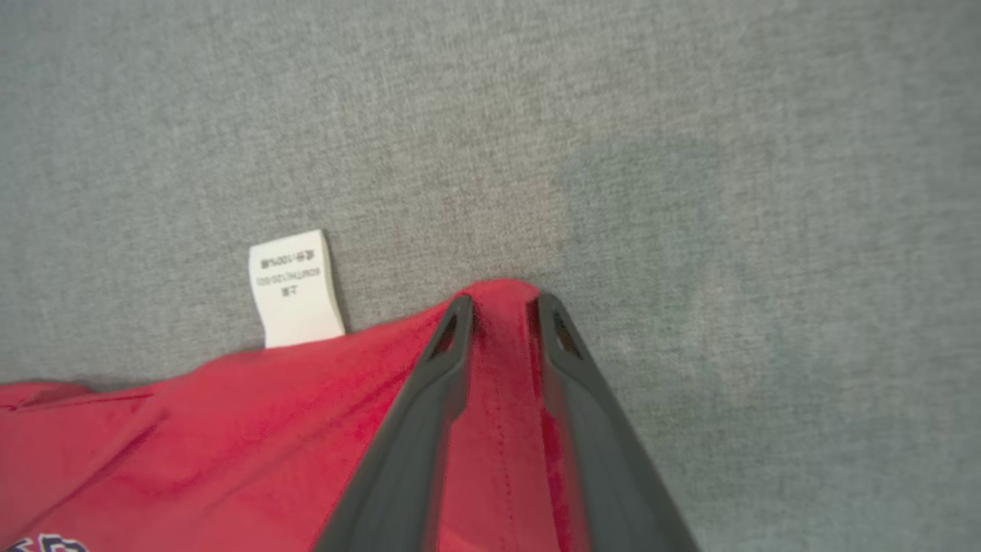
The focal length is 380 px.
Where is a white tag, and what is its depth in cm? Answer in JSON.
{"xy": [291, 278], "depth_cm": 10.9}
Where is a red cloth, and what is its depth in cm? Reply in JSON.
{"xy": [202, 461], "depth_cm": 12.4}
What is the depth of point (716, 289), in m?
0.096
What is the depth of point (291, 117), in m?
0.107
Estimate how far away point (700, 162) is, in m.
0.092
